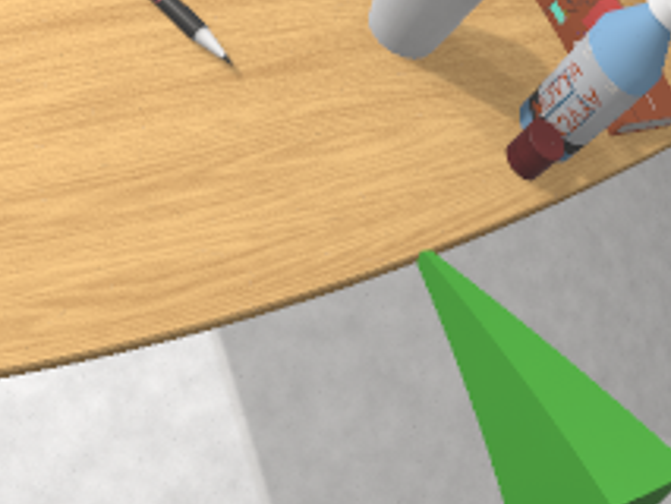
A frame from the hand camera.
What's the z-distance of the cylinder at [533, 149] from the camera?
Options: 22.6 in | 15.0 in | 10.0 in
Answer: 15.0 in
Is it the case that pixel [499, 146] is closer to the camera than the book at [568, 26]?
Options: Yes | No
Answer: Yes
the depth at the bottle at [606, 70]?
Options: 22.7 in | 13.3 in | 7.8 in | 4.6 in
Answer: 13.3 in
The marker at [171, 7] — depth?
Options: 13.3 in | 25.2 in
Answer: 13.3 in
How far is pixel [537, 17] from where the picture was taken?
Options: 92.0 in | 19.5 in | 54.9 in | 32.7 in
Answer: 19.5 in
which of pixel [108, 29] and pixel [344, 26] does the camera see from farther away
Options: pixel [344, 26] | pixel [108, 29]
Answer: pixel [344, 26]
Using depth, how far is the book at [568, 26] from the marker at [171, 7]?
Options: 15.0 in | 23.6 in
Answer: 15.0 in
